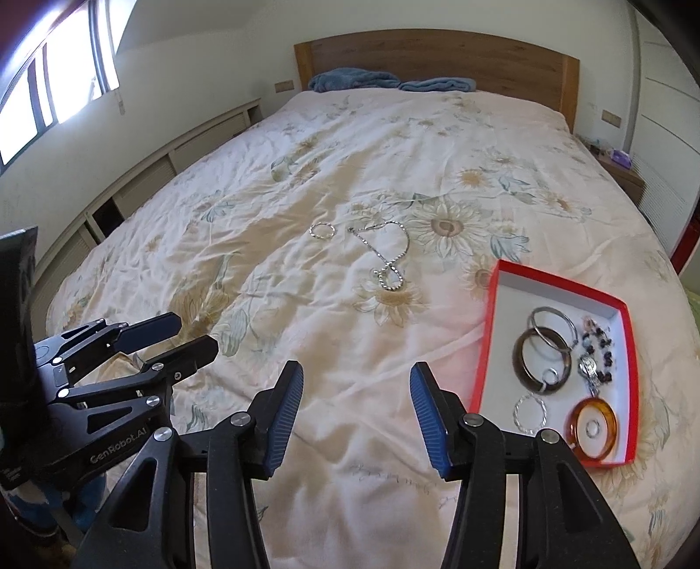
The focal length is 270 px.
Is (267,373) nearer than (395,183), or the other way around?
(267,373)

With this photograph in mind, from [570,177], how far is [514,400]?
0.66 m

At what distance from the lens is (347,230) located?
1.351 ft

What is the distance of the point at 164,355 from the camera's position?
4.85 inches

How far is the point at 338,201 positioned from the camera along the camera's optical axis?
0.47 m

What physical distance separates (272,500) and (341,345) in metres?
0.17

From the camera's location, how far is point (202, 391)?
261 mm

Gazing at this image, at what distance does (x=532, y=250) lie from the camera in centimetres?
32.5

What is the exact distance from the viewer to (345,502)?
0.18 metres

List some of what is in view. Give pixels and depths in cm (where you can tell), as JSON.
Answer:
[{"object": "red box", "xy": [503, 350], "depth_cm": 25.0}, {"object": "floral bedspread", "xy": [306, 183], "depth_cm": 48.3}, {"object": "silver chain necklace", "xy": [385, 258]}]

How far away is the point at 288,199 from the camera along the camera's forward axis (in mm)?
451

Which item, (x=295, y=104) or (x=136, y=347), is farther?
(x=295, y=104)

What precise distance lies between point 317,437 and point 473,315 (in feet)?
0.68

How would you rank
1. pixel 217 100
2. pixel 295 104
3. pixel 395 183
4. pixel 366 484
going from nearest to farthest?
pixel 366 484, pixel 395 183, pixel 295 104, pixel 217 100

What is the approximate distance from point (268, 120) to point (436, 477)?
156.3 cm

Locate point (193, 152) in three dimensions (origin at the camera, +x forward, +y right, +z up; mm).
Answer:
(1345, -1077, 961)

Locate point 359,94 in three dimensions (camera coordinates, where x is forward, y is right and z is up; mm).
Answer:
(1106, 14, 1049)

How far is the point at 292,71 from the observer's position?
1440mm
